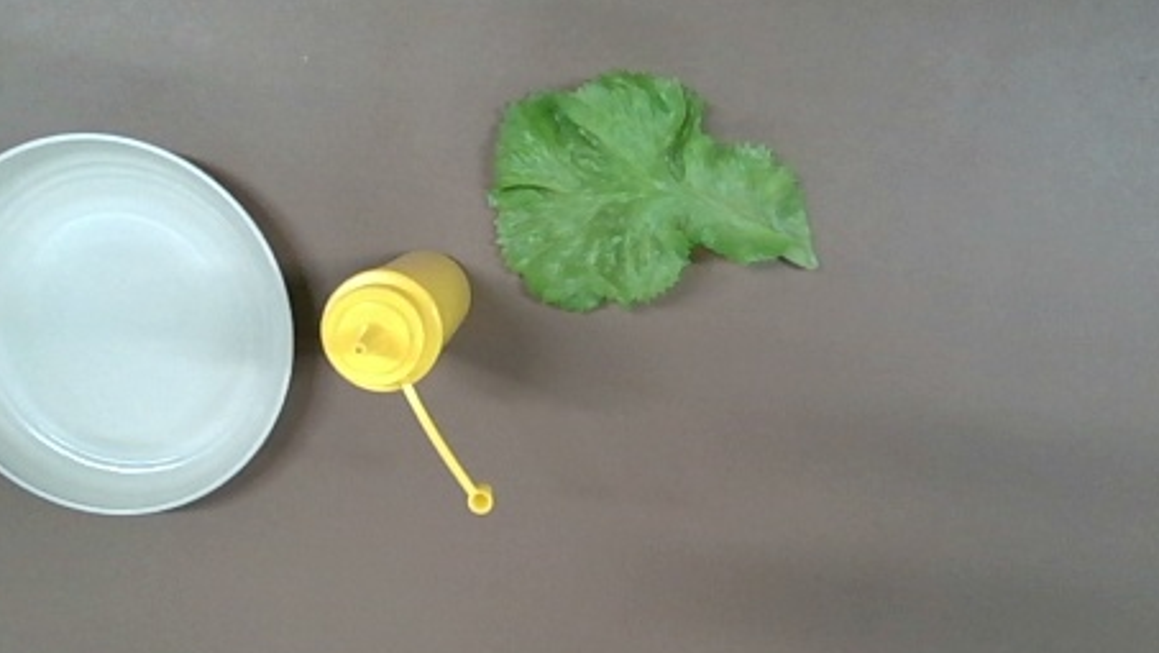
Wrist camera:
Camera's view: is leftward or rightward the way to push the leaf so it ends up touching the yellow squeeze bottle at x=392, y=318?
Leftward
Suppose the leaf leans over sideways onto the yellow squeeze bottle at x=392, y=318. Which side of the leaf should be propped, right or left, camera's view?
Left
